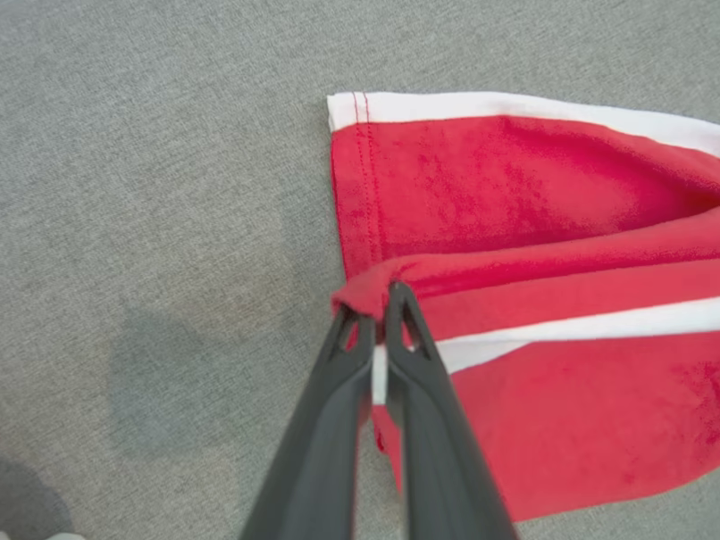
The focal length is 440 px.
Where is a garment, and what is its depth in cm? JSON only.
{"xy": [666, 289], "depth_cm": 15.4}
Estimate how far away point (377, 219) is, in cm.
19.9
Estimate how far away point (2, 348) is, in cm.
16.8
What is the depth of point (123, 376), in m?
0.176
